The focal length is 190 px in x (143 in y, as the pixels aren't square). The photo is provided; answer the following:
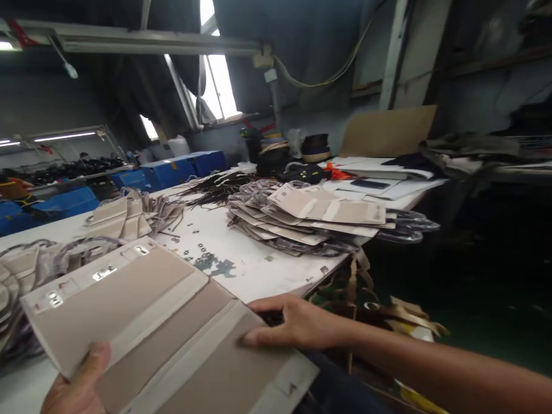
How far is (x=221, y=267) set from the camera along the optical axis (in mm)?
588

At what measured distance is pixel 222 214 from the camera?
38.69 inches

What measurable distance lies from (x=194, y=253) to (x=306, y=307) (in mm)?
525

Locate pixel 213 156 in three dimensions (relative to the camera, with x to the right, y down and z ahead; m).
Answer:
(-0.909, -0.969, 2.693)

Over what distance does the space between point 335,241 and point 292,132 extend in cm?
144.0

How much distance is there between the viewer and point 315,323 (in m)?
0.26

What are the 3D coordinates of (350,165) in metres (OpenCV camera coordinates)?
(0.453, -0.349, 1.369)

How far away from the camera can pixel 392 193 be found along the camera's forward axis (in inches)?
40.30

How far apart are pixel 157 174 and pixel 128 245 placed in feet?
8.00

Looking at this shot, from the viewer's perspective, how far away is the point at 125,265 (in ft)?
0.86

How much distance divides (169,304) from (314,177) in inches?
46.33

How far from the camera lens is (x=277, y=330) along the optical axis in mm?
249

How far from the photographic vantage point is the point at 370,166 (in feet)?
4.33

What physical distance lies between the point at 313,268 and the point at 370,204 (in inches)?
15.08

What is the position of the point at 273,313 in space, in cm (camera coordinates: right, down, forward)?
(-0.5, 19.5, 26.7)

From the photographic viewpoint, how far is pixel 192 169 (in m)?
2.50

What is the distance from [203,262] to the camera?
24.29 inches

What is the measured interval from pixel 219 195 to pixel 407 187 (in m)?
1.01
